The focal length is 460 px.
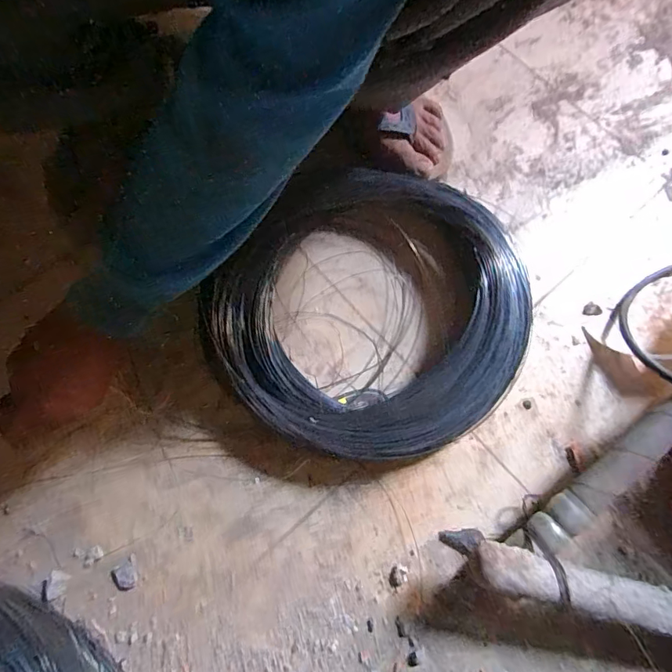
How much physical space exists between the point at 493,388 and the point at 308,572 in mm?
243

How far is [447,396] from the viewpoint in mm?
432

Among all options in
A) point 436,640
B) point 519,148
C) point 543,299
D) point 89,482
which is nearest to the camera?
point 436,640

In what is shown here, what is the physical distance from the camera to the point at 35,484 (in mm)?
454

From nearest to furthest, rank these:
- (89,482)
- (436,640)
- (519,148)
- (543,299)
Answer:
(436,640) < (89,482) < (543,299) < (519,148)

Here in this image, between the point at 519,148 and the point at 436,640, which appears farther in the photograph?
the point at 519,148

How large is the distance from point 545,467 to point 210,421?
13.29 inches

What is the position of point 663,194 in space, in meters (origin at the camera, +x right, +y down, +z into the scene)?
(0.391, -0.169, 0.553)

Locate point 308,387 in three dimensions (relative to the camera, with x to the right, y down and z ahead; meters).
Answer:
(-0.027, 0.050, 0.456)

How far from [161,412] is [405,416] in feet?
0.800

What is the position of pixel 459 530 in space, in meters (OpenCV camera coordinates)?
(0.117, 0.185, 0.440)

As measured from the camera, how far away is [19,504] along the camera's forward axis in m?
0.447

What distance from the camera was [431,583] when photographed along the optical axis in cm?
42.9

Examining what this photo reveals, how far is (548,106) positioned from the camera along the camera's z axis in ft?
1.927

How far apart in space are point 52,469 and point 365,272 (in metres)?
0.380

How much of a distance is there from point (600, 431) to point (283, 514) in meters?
0.327

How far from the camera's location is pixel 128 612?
418mm

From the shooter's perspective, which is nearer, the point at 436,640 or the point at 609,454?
the point at 436,640

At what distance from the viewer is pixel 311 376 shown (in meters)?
0.486

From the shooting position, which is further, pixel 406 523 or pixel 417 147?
pixel 417 147

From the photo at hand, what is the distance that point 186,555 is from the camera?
0.435m

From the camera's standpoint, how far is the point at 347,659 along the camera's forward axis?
41.0cm

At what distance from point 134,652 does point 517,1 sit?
55.6cm
